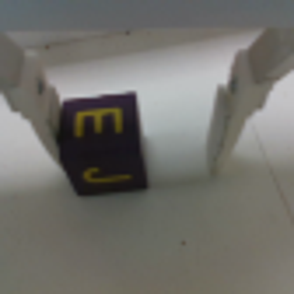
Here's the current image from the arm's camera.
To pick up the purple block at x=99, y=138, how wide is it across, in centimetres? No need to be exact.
3 centimetres

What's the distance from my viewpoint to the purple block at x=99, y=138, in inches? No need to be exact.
6 inches

